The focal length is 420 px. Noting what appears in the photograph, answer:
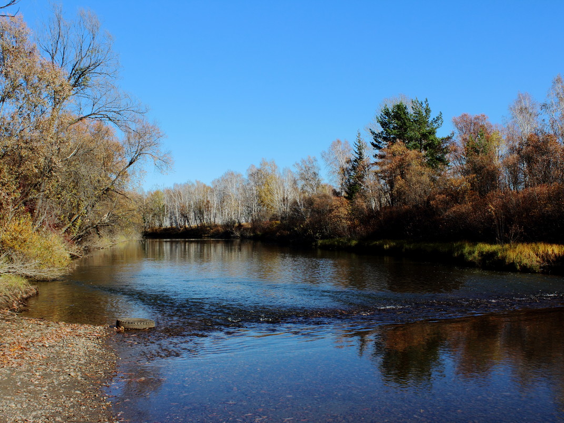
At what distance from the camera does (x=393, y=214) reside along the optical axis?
47.2 meters

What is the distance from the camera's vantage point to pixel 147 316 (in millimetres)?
15464

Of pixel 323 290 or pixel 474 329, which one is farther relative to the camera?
pixel 323 290

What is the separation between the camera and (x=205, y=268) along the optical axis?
32473mm

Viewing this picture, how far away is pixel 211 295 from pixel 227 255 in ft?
86.2

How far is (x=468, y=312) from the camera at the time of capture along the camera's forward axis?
16.2m

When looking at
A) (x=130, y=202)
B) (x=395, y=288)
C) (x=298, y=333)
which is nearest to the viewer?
(x=298, y=333)

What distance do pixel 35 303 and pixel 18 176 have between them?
18.9ft

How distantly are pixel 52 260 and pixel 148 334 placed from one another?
9.65 m

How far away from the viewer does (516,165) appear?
4080 centimetres

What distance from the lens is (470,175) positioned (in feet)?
136

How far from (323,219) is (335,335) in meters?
45.7

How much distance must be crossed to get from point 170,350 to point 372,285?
13676 millimetres

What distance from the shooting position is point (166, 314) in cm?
1595

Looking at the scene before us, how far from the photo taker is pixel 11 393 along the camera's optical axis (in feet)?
23.5

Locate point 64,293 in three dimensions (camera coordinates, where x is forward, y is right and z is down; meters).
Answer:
(19.62, -10.23, 3.85)

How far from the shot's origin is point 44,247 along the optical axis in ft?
63.4

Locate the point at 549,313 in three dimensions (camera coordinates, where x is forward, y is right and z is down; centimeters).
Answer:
(1559, 1004, 383)

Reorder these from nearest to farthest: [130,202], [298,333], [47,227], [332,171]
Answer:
[298,333] < [47,227] < [130,202] < [332,171]

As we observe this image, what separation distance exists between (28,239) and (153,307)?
646cm

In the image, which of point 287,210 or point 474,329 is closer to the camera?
point 474,329

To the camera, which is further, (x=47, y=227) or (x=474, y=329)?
(x=47, y=227)

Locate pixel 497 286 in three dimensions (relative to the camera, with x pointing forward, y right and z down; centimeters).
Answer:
(2166, 1120, 389)
